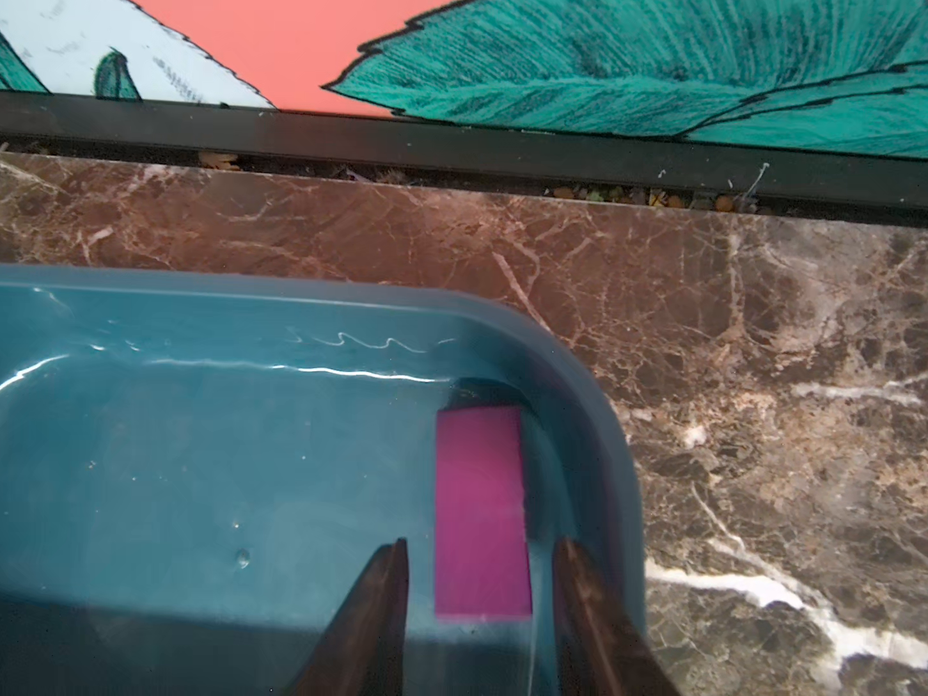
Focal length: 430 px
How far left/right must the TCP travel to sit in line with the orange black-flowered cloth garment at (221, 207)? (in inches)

No orange black-flowered cloth garment visible

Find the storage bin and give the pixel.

(197, 301)

